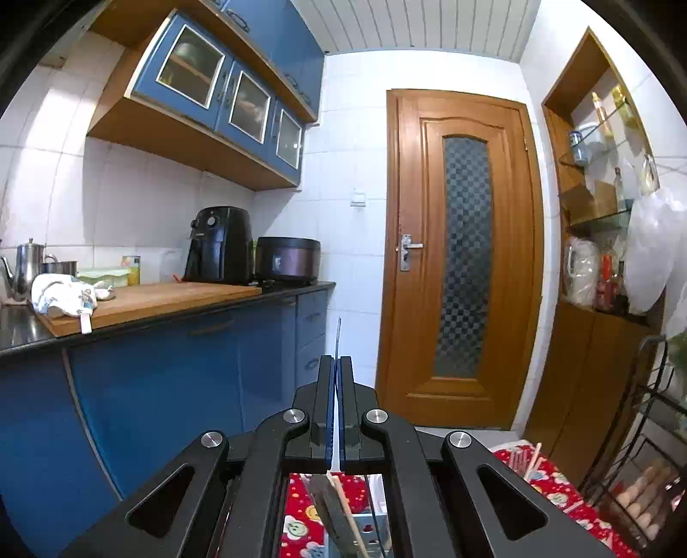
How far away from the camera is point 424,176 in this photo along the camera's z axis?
1.210m

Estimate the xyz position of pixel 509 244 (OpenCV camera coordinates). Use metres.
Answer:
(0.874, -0.256, 1.133)

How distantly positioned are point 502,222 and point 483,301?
423 millimetres

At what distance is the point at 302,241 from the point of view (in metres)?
1.148

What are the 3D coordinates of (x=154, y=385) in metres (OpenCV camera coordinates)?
(-0.359, 0.177, 0.404)

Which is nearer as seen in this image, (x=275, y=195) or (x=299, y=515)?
(x=299, y=515)

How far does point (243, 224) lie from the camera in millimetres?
923

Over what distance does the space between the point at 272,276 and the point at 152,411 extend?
2.700ft

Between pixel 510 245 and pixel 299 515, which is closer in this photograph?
pixel 299 515

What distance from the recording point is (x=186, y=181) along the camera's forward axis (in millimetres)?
961

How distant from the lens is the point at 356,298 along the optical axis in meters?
1.397

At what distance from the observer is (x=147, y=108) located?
17.63 inches

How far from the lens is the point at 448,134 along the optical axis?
1.146 metres

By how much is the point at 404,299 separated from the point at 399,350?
0.267m

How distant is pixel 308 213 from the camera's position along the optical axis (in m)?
1.420

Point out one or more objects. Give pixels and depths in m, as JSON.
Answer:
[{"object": "wooden door", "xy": [459, 257], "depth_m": 1.217}, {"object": "blue kitchen counter", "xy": [171, 372], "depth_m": 0.452}]

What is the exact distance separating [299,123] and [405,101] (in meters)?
0.624

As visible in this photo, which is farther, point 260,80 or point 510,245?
point 510,245
